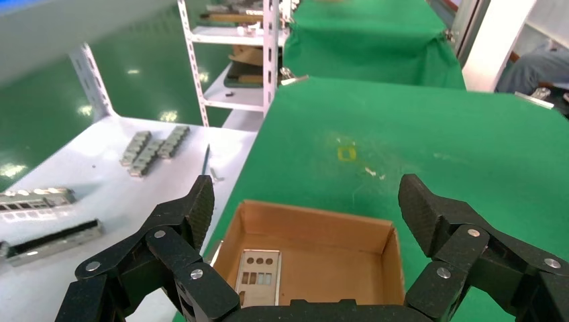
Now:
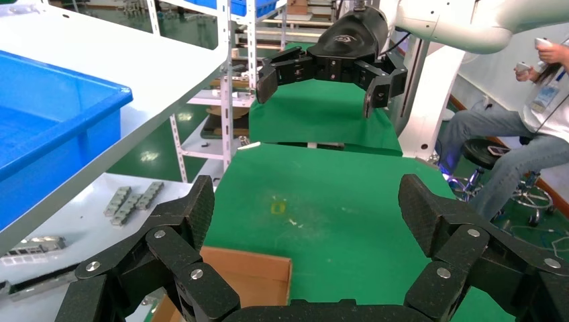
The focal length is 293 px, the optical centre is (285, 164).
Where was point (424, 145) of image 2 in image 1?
hidden
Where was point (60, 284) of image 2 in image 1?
[69, 247]
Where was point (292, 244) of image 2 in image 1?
[376, 201]
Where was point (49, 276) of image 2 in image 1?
[56, 237]
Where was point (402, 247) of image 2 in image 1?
[534, 208]
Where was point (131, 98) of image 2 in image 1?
out of view
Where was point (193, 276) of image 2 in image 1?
on the gripper
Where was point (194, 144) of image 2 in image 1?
[218, 93]
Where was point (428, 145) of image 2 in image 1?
hidden
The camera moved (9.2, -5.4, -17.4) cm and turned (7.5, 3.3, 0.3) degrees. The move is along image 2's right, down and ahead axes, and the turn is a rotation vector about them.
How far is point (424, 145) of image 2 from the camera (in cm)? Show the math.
Match in image 1: hidden, so can't triangulate
Estimated depth ≈ 194.5 cm
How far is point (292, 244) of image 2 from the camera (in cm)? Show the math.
Match in image 1: (376, 201)
Lens distortion: small
With the camera's turn undone = (376, 201) rotated by (-7.5, -3.3, -0.3) degrees = (360, 239)
Disparity in x = 360 − 292 = 68 px
Pixels from centre = 360 − 285 = 75 px
Depth = (focal length × move right − pixels from centre × move ahead) / disparity = (293 × 9.2 − 75 × (-17.4)) / 68 = (2695.6 − (-1305)) / 68 = 4000.6 / 68 = 58.8 cm
